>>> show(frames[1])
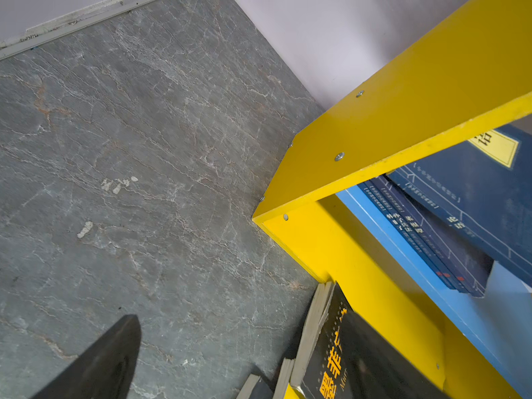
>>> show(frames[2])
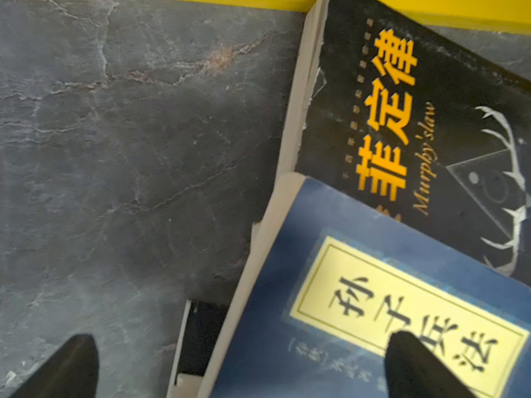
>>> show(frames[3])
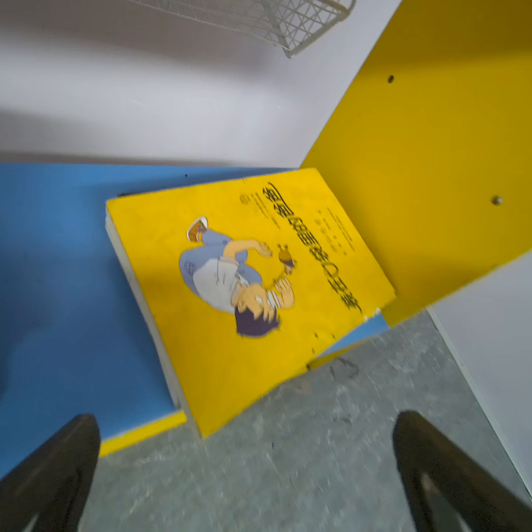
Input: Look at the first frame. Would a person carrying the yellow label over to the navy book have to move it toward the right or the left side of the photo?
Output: left
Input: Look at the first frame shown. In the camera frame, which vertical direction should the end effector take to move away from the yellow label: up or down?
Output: down
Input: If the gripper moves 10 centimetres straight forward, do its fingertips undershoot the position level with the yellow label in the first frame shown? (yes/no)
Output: yes
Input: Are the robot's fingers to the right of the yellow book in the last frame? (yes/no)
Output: no
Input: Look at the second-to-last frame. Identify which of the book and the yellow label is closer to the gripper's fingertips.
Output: the yellow label
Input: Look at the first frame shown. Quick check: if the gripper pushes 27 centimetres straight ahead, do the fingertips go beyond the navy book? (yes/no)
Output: yes
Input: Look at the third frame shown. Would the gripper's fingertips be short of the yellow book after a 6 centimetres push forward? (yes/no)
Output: yes
